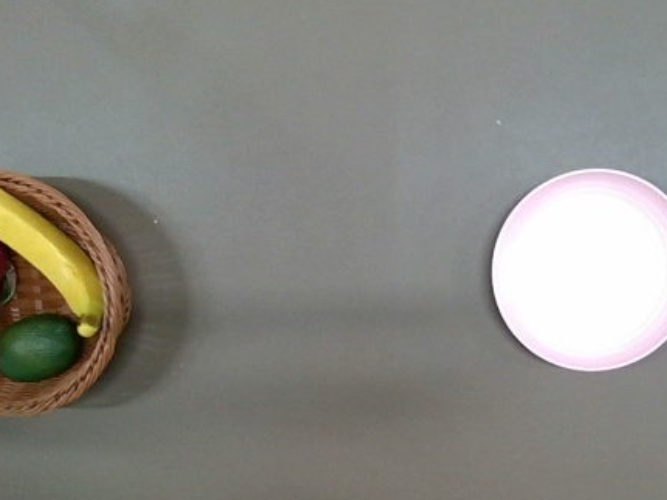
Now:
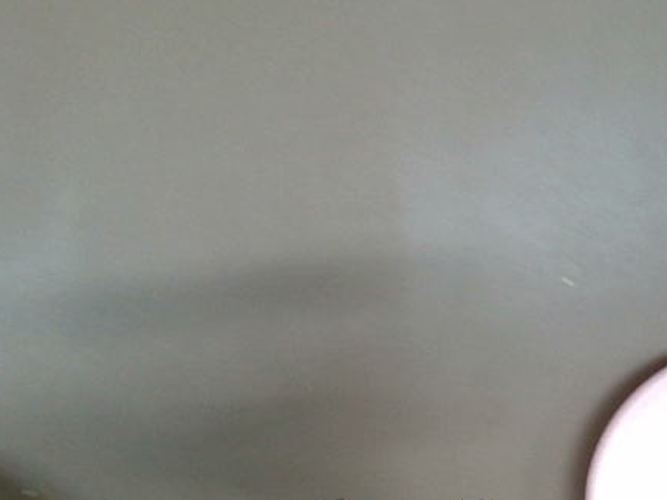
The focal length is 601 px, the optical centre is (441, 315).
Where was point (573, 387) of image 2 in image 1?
[493, 193]
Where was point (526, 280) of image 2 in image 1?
[471, 120]
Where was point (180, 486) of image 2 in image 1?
[243, 228]
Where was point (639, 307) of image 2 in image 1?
[541, 145]
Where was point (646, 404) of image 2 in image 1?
[535, 205]
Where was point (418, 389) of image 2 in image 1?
[395, 182]
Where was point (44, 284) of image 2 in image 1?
[178, 90]
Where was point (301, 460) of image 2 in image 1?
[318, 219]
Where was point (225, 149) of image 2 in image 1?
[295, 17]
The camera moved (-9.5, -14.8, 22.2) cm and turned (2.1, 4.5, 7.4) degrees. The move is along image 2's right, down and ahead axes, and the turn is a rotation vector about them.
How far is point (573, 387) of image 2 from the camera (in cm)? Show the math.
Match in image 1: (493, 193)
Lens distortion: small
With the camera's turn undone = (493, 193) rotated by (-2.1, -4.5, -7.4) degrees = (431, 213)
Shift in y = 213 - 387 = -174 px
Pixels from centre = 213 - 315 = -102 px
Depth = (focal length * move down - pixels from centre * move ahead) / shift = (601 * (-14.8) - (-102) * 22.2) / (-174) = (-8894.8 - (-2264.4)) / (-174) = -6630.4 / (-174) = 38.1 cm
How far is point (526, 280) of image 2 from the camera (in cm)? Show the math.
Match in image 1: (471, 120)
Lens distortion: small
With the camera's turn undone = (471, 120) rotated by (-2.1, -4.5, -7.4) degrees = (400, 145)
Shift in y = 145 - 280 = -135 px
Pixels from centre = 145 - 315 = -170 px
Depth = (focal length * move down - pixels from centre * move ahead) / shift = (601 * (-14.8) - (-170) * 22.2) / (-135) = (-8894.8 - (-3774)) / (-135) = -5120.8 / (-135) = 37.9 cm
